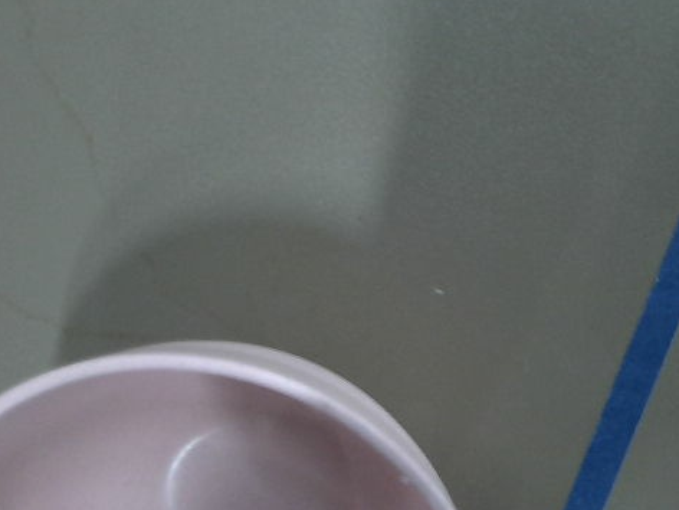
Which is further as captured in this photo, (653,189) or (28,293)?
(28,293)

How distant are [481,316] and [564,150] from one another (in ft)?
0.161

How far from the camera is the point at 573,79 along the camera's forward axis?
16.9 centimetres

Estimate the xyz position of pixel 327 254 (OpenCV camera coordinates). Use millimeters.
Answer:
(-3, 0, 181)

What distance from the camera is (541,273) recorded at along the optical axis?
175 millimetres

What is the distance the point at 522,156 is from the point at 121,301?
0.383 ft

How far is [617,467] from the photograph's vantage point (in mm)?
178

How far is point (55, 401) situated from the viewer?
0.527 ft

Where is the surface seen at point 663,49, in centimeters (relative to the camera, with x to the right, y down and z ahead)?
(8.4, -5.3, 16.5)

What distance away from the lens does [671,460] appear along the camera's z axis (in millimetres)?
176

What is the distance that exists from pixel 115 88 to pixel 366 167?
7.0cm

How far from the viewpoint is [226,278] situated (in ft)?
0.606

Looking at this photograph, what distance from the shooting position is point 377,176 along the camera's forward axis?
0.177 meters

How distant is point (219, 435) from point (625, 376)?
11.1 cm

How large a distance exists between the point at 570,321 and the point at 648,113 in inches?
2.30

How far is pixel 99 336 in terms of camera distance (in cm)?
19.1

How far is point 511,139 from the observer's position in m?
0.172

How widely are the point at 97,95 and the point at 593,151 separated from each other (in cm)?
13.3

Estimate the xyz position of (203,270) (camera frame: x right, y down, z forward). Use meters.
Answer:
(-0.037, 0.004, 0.185)
